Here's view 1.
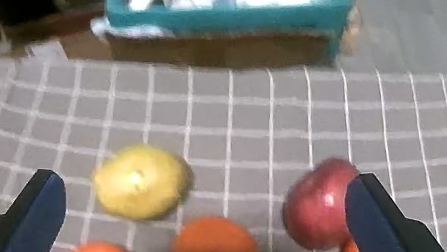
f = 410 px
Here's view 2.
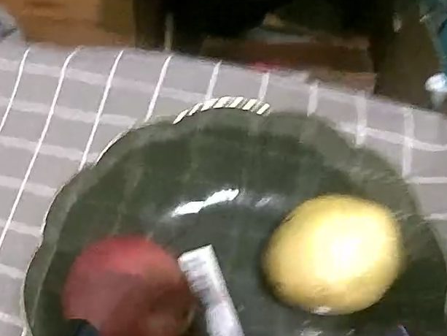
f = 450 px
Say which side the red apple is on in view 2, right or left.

left

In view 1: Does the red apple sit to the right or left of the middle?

right

